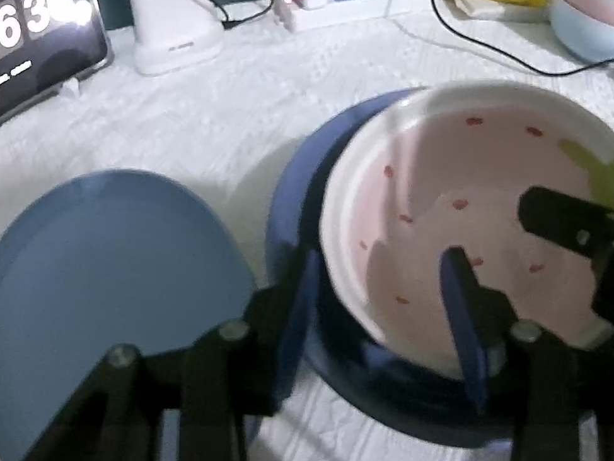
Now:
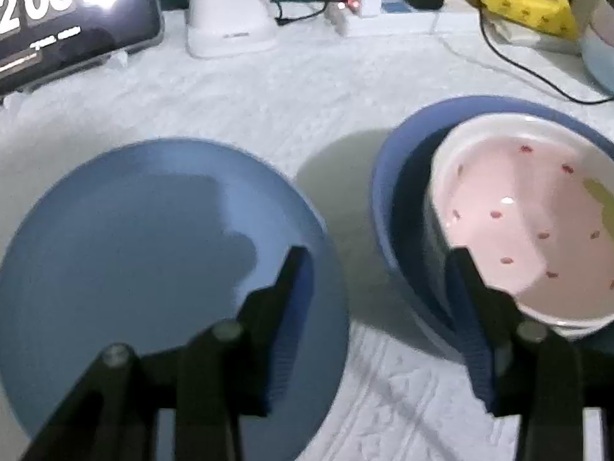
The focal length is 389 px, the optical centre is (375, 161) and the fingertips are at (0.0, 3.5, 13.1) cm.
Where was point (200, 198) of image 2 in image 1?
[135, 227]
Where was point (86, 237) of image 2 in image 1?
[40, 275]
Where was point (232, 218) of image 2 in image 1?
[166, 242]
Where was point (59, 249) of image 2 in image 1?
[18, 289]
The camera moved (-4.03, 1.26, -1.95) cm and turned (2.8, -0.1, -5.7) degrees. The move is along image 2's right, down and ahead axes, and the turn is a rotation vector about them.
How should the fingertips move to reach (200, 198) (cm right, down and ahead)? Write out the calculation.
Match in image 1: (135, 227)
Lens distortion: too large to triangulate
Estimated depth ≈ 20.9 cm
Right of the camera ≈ -10.2 cm
Down from the camera ≈ 2.1 cm
Offset = (right, down, depth) - fingertips = (-10.2, 2.1, 20.9) - (0.0, 3.5, 13.1) = (-10.2, -1.4, 7.8) cm
Would closing now pinch that exact spot? no
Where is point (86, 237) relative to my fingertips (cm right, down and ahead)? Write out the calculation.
Match in image 1: (40, 275)
Lens distortion: too large to triangulate
Estimated depth ≈ 17.6 cm
Right of the camera ≈ -16.8 cm
Down from the camera ≈ 4.4 cm
Offset = (right, down, depth) - fingertips = (-16.8, 4.4, 17.6) - (0.0, 3.5, 13.1) = (-16.8, 0.9, 4.5) cm
Would closing now pinch that exact spot? no
